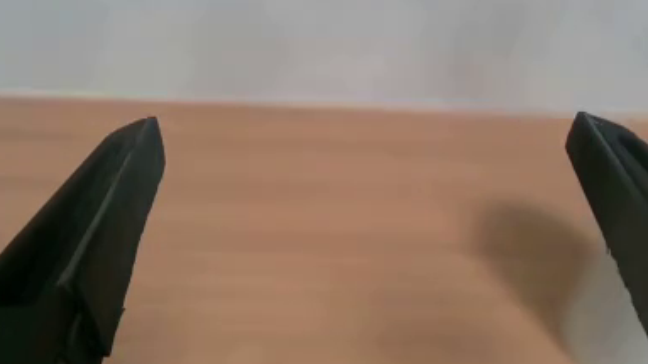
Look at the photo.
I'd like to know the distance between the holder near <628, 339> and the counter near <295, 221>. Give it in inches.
Approximately 15.4 in
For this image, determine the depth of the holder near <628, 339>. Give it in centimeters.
Approximately 50.9 cm
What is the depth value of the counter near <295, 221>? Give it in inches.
Approximately 28.0 in
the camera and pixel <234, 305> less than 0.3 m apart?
No
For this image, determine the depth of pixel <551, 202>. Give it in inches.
Approximately 30.6 in
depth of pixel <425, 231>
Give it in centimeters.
Approximately 71.2 cm
